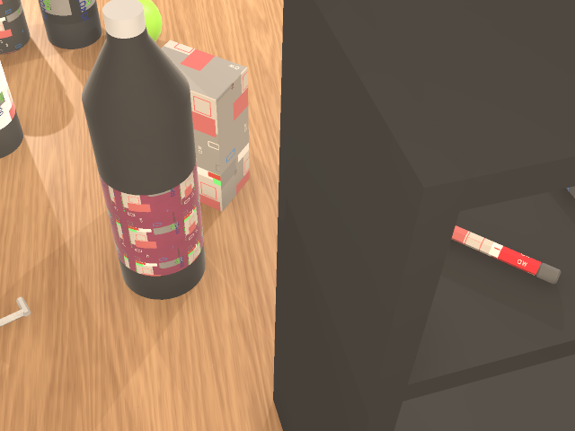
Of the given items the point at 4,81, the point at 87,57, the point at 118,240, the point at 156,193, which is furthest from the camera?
the point at 87,57

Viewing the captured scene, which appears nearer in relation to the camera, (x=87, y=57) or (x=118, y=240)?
(x=118, y=240)

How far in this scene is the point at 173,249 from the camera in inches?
27.58

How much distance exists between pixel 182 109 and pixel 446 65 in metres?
0.339

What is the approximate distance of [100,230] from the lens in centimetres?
81.2

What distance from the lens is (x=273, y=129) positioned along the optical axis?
3.051 feet

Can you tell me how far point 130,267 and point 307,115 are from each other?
15.85 inches

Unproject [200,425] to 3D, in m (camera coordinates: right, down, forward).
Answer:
(-0.078, 0.188, 0.663)

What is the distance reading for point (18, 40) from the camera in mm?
1010

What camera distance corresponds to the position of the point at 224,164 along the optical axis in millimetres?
789

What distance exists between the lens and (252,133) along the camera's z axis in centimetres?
92.4

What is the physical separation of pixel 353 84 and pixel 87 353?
0.503 m

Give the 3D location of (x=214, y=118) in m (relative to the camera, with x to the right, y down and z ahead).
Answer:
(-0.073, -0.096, 0.734)

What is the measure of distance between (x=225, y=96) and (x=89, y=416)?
327mm

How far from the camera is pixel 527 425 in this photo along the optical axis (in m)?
0.500

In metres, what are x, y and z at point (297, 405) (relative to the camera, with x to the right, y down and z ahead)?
(0.008, 0.145, 0.563)

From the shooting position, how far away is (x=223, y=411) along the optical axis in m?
0.673

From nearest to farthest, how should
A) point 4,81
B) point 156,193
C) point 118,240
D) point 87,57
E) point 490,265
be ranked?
point 490,265 → point 156,193 → point 118,240 → point 4,81 → point 87,57

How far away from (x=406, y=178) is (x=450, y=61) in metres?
0.064

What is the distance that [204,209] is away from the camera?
32.94 inches

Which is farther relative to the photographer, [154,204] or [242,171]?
[242,171]

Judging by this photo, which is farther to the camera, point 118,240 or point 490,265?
point 118,240

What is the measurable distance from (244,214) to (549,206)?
44.4 cm
